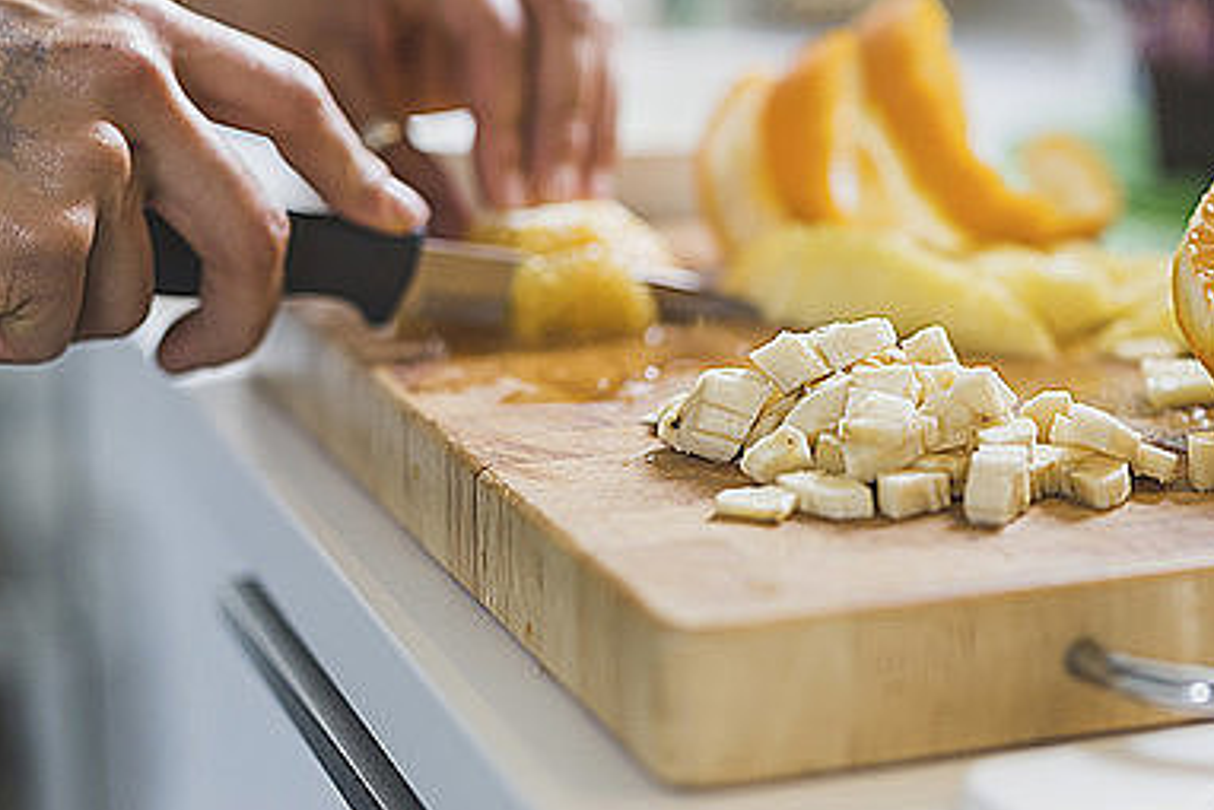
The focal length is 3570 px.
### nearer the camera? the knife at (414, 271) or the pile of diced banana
the pile of diced banana

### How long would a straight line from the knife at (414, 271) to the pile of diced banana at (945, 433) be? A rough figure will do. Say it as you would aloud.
twenty-one centimetres

